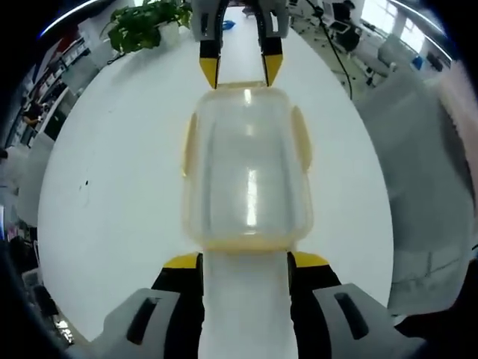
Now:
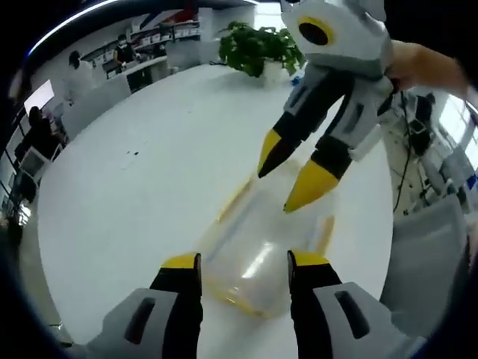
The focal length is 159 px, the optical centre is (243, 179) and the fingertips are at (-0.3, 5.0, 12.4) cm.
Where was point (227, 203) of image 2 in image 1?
[183, 150]
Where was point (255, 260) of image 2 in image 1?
[248, 194]
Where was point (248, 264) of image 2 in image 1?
[245, 204]
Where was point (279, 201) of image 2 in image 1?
[236, 126]
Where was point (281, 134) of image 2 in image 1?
[212, 56]
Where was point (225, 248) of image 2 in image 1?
[213, 200]
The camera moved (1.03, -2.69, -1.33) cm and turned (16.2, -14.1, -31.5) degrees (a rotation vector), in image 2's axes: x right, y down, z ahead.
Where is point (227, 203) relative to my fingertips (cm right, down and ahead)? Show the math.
In image 1: (183, 150)
Lens distortion: too large to triangulate
Depth by eye ≈ 24.8 cm
Right of the camera = (x - centre x) · depth / focal length = (227 - 243) · 24.8 / 159 = -2.5 cm
Down from the camera = (y - centre y) · depth / focal length = (203 - 179) · 24.8 / 159 = 3.7 cm
From the fingertips = (right, down, depth) - fingertips = (-2.5, 3.7, 24.8) - (-0.3, 5.0, 12.4) = (-2.2, -1.3, 12.4) cm
Between the fingers? no
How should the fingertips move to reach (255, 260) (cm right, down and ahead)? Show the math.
In image 1: (248, 194)
Lens distortion: too large to triangulate
Depth by eye ≈ 19.4 cm
Right of the camera ≈ 1.5 cm
Down from the camera ≈ 10.9 cm
From the fingertips = (right, down, depth) - fingertips = (1.5, 10.9, 19.4) - (-0.3, 5.0, 12.4) = (1.8, 5.9, 7.0) cm
Between the fingers? no
